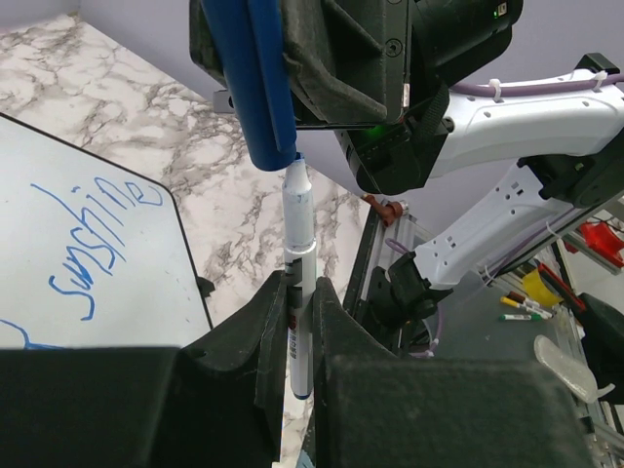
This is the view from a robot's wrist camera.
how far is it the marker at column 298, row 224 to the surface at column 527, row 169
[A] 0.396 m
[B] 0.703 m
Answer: [A] 0.396 m
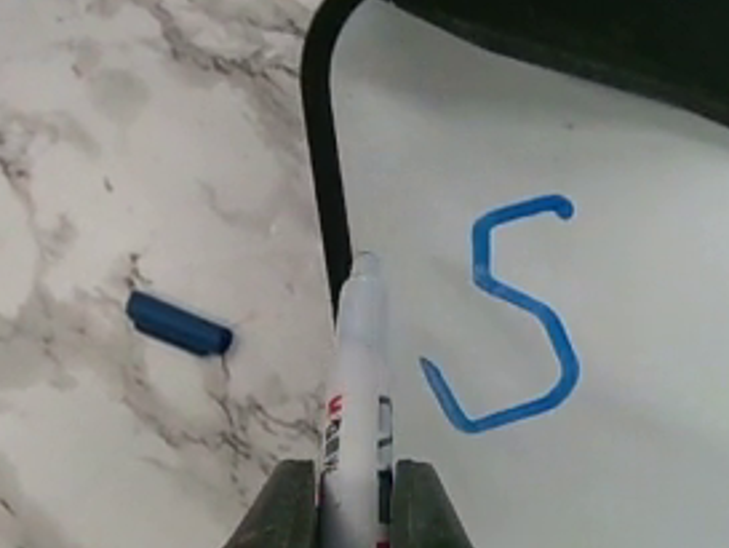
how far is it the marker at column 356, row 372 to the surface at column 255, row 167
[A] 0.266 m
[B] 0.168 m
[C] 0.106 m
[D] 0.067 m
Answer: [A] 0.266 m
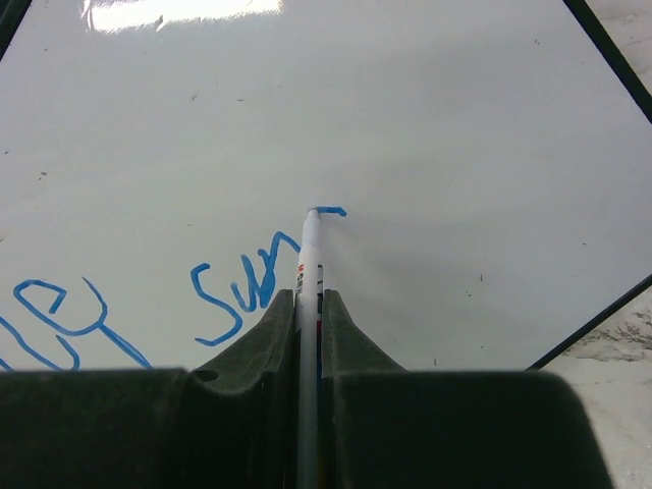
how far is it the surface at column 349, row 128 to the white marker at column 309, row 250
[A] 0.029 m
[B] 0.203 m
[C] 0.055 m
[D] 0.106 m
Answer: [C] 0.055 m
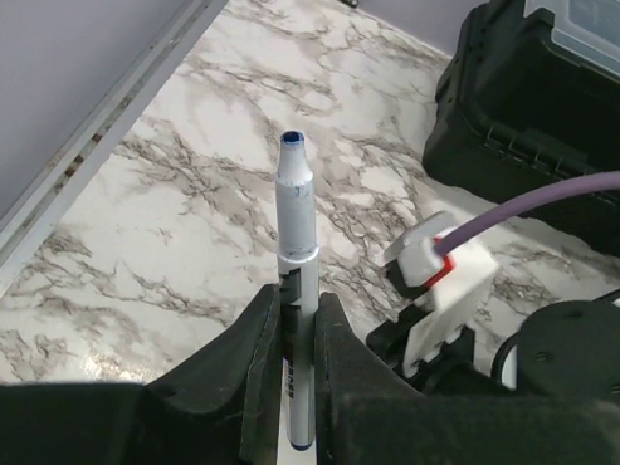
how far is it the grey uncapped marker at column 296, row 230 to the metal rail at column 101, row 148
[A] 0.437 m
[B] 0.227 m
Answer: [A] 0.437 m
